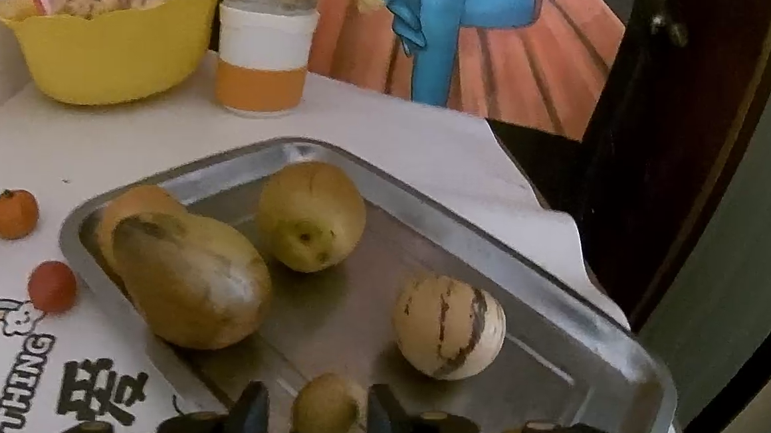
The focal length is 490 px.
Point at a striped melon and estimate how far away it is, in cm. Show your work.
Position in the image: (450, 327)
Opposite edges: (431, 378), (463, 281)
Size in pixels = sqrt((463 - 431)^2 + (378 - 281)^2) = 102 px
Physical size: about 4.2 cm
Depth = focal length * physical size / size in pixels = 490 * 4.2 / 102 = 20.2 cm
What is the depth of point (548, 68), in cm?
71.6
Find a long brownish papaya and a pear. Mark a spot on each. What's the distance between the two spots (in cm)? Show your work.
Long brownish papaya: pixel (194, 279), depth: about 16.8 cm
Pear: pixel (310, 216), depth: about 22.6 cm
Difference in the image plane: about 4.9 cm
Depth difference = 22.6 - 16.8 = 5.8 cm
Straight-line distance = sqrt(difference in the image plane^2 + depth difference^2) = sqrt(4.9^2 + 5.8^2) = 7.6 cm
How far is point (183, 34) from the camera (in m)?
0.346
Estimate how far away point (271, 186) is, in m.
0.240
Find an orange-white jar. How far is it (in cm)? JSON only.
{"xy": [264, 50], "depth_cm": 36.2}
